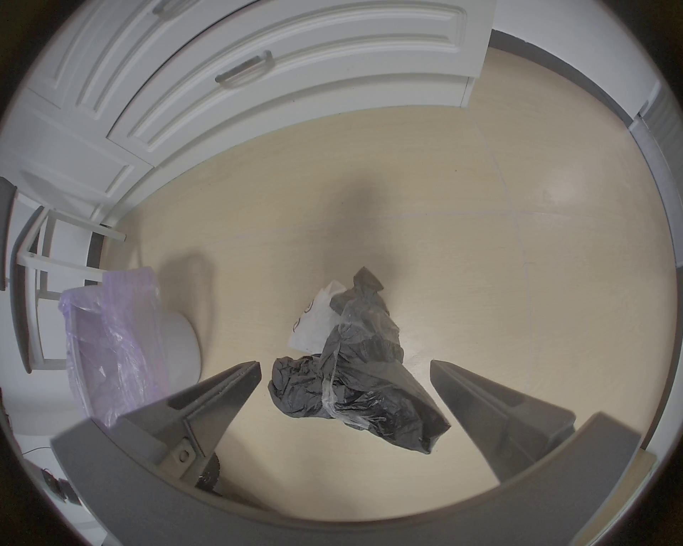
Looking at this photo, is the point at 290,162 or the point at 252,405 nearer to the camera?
the point at 252,405

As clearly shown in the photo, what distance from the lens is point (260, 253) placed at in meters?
0.299

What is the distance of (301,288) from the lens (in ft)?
0.900

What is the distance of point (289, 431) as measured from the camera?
0.794 ft

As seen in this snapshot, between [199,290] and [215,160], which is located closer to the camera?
[199,290]

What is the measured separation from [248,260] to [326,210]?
0.161 meters

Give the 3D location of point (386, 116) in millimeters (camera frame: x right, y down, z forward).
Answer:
(90, -314, 296)

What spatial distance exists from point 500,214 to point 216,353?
55.0cm

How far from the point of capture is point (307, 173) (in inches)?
12.06

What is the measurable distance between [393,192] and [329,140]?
0.563 ft

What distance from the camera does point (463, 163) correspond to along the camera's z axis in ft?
0.835

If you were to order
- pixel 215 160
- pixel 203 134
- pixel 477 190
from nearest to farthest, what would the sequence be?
pixel 477 190
pixel 203 134
pixel 215 160

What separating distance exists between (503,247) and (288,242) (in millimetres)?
338

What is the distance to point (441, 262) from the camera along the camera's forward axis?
24.1 cm

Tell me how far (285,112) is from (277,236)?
0.268m

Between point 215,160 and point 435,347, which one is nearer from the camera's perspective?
point 435,347

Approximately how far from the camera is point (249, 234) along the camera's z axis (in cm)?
31.0

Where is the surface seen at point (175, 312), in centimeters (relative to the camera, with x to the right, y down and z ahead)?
(-36.2, 8.5, 31.3)

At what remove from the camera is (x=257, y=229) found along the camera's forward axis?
0.308 metres

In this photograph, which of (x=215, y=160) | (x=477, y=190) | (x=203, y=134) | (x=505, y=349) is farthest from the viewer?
(x=215, y=160)

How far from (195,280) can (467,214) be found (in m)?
0.515

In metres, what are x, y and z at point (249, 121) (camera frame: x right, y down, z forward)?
(-0.197, -0.324, 0.299)

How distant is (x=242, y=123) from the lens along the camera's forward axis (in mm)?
301
